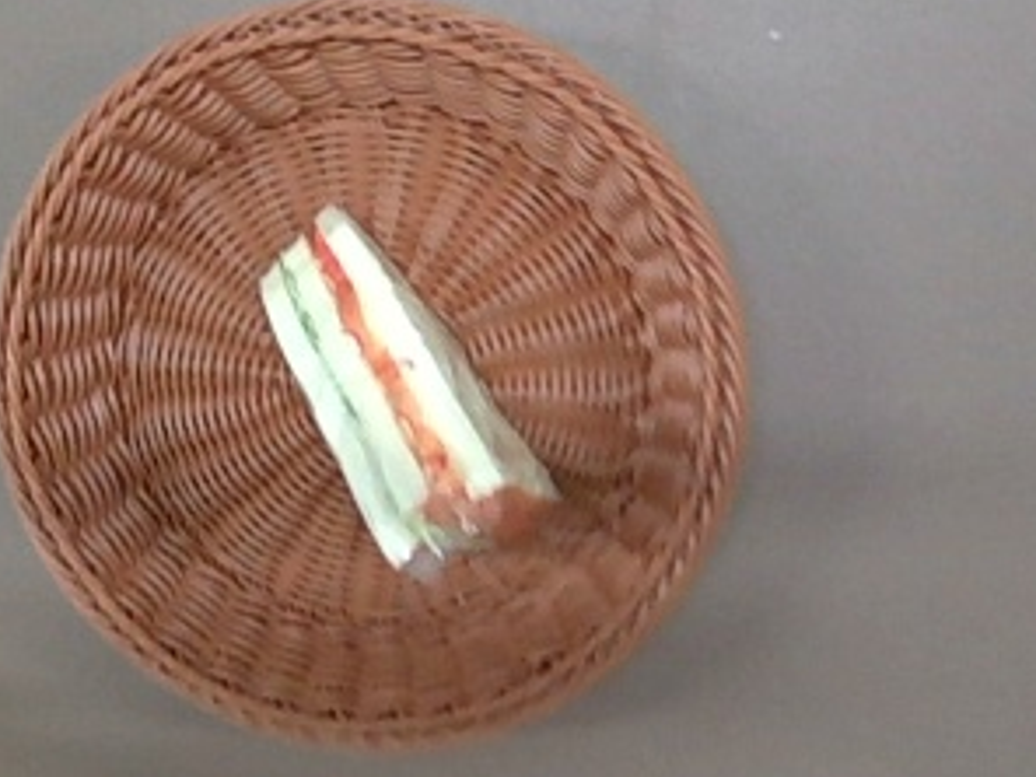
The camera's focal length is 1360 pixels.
**Question:** At which pixel can you see a sandwich, and how far away, in cm? Write none for anything that's not in the picture.
**Answer:** [404, 397], 48.0 cm

**Question:** Could you tell me whether the basket at [131, 551] would fit into a gap 60 cm wide? Answer yes or no. Write none for anything that's not in the picture.
**Answer:** Yes

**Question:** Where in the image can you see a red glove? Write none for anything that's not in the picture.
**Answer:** none

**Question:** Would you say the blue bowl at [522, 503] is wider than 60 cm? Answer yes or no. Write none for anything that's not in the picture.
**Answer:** none

